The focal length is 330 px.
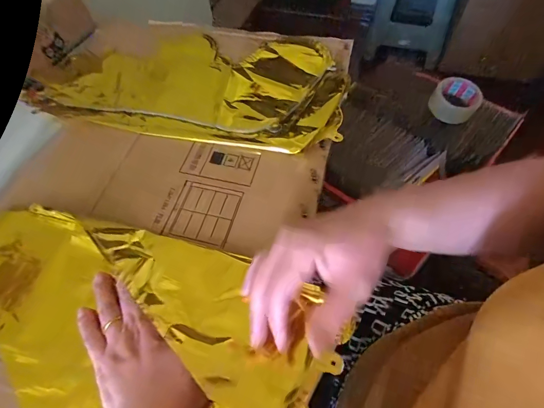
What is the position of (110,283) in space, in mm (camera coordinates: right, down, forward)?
(-155, 76, 316)

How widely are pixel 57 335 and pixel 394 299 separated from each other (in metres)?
0.422

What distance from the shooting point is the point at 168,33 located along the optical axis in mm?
556

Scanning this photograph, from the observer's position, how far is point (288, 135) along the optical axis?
418mm

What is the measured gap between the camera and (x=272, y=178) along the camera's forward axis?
0.390m

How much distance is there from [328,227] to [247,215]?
0.140m

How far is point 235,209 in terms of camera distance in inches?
14.55

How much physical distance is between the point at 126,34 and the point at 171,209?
0.362 m

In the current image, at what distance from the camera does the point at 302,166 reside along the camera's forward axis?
1.301ft

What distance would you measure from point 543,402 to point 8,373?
385mm

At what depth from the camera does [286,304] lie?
22.9 cm

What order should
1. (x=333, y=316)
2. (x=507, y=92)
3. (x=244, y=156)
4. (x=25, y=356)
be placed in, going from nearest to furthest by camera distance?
(x=333, y=316)
(x=25, y=356)
(x=244, y=156)
(x=507, y=92)

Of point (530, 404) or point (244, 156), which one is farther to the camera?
point (244, 156)

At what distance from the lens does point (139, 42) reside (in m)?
0.554

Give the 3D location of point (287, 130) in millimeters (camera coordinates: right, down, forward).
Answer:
(20, -94, 421)

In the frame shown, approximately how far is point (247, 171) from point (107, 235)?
0.167 metres

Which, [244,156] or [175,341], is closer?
[175,341]

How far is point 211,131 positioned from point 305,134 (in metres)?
0.121

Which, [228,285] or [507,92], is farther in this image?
[507,92]

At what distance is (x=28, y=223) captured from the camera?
1.184 feet

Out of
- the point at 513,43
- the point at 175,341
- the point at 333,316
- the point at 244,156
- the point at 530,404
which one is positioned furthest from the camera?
the point at 513,43

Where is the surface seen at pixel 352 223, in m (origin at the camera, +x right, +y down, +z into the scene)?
(0.060, 0.015, 0.246)

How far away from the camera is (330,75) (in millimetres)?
487
